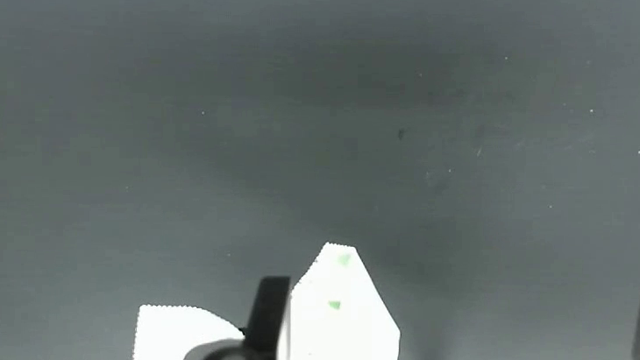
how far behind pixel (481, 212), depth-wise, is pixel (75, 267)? ~3.5 inches
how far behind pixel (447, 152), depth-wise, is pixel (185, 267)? ~3.8 inches
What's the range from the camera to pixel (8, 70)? ~21.9 inches
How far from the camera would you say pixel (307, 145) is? ~21.8 inches
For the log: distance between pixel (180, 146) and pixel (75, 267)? ~7.5 inches
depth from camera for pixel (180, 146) ~22.4 inches
